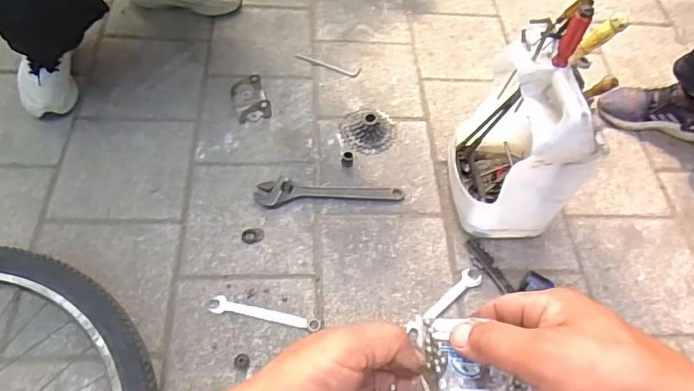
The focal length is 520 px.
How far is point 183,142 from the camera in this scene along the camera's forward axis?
107.1 cm

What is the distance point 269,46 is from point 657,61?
1.055 meters

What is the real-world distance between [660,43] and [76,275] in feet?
5.213

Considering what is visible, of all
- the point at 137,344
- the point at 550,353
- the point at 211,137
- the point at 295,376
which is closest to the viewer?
the point at 550,353

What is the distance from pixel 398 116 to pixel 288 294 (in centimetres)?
50.0

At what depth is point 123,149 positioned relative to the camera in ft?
3.451

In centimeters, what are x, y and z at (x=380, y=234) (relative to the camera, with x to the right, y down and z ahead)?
(6.2, 7.3, 96.7)

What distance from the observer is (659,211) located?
1.067 meters

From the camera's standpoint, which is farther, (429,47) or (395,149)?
(429,47)

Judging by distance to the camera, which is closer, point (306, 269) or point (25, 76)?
point (306, 269)

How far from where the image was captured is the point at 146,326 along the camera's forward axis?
32.70 inches

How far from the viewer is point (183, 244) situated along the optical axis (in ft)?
3.026

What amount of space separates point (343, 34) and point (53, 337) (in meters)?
0.954

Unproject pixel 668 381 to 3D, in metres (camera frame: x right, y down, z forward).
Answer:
(0.158, 0.091, 0.253)

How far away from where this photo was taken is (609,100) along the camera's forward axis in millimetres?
1222

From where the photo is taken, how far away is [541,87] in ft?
2.631

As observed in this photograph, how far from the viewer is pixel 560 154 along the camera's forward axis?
75.1 centimetres

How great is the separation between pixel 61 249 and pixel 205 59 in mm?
584

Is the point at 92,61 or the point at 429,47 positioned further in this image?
the point at 429,47

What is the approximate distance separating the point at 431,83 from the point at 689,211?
0.620m

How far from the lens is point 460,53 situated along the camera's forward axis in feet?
4.408

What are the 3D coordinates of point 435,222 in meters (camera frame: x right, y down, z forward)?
(0.170, 0.053, 0.988)

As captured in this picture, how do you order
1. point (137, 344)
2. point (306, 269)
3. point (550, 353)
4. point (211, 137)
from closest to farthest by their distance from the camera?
point (550, 353), point (137, 344), point (306, 269), point (211, 137)
